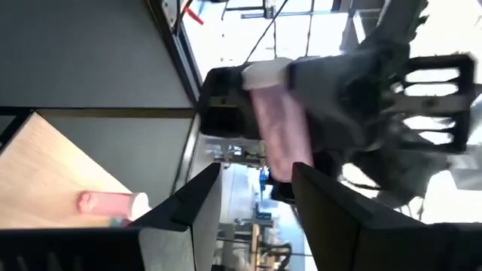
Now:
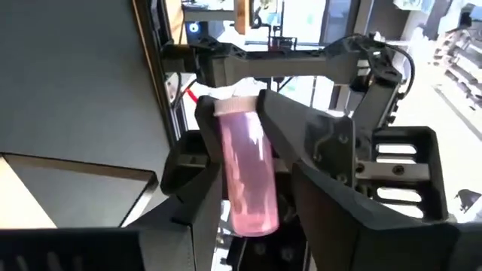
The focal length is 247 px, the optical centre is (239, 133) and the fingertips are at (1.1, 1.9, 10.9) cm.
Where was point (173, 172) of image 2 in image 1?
[207, 112]
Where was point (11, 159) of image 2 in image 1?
[44, 112]
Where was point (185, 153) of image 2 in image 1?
[214, 95]
